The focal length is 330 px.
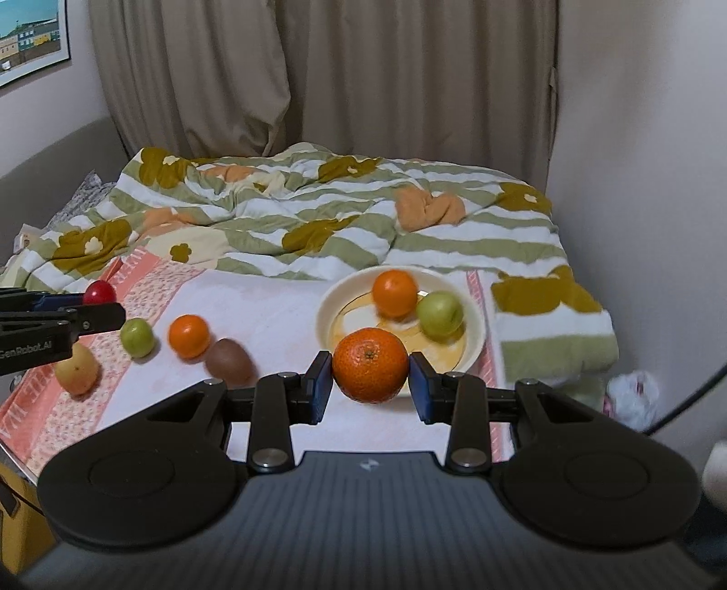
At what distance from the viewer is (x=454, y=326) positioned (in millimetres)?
376

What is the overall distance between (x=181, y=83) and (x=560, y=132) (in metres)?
1.617

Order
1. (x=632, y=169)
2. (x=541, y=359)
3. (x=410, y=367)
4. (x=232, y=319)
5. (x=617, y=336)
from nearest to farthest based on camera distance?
(x=410, y=367) → (x=232, y=319) → (x=541, y=359) → (x=632, y=169) → (x=617, y=336)

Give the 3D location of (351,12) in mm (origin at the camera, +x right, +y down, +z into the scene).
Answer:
(-65, -1067, 1041)

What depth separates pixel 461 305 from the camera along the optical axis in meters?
0.381

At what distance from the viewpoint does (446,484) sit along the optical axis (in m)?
0.050

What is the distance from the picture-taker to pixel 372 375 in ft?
0.409

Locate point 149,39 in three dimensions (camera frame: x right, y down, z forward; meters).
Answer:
(-1.020, -1.124, 1.028)

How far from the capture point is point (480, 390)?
0.089 metres

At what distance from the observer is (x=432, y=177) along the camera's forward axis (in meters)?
1.188

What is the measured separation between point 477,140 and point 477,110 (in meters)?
0.144

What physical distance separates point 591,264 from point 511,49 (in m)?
0.890

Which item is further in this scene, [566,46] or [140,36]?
[140,36]

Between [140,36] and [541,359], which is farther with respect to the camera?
[140,36]

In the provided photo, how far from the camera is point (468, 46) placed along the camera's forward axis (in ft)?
3.478

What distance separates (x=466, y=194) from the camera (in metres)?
1.021

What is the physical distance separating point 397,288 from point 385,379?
0.283 m

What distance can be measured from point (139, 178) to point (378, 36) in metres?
1.092

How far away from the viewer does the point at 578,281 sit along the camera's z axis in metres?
0.986

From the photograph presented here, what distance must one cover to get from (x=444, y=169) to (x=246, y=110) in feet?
2.832

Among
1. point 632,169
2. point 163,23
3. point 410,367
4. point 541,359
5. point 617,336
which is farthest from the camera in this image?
point 163,23

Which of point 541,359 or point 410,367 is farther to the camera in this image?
point 541,359

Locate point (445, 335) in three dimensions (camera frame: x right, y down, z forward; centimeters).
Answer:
(8.9, 6.4, 38.0)
